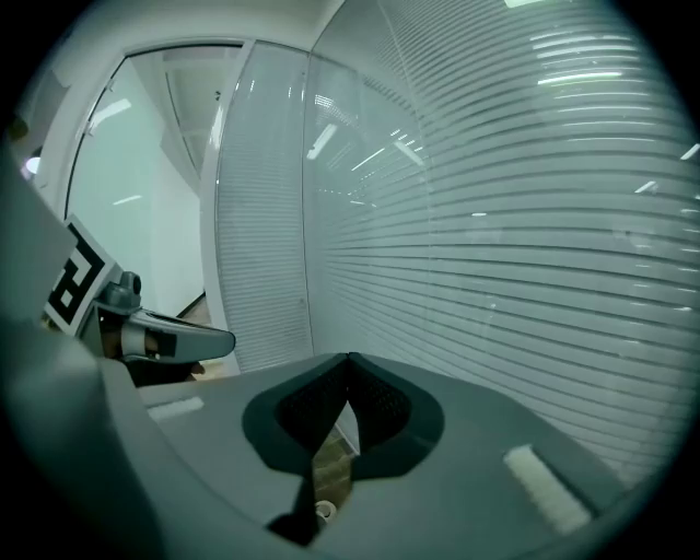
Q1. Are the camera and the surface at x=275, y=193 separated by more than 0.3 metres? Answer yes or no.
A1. Yes.

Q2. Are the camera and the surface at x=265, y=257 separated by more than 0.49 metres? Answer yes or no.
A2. Yes.

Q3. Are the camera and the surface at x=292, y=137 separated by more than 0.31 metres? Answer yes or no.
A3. Yes.

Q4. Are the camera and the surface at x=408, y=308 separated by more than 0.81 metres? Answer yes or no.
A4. No.

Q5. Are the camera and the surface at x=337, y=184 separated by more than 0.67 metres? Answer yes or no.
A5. No.

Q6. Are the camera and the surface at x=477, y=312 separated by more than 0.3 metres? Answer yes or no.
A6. No.

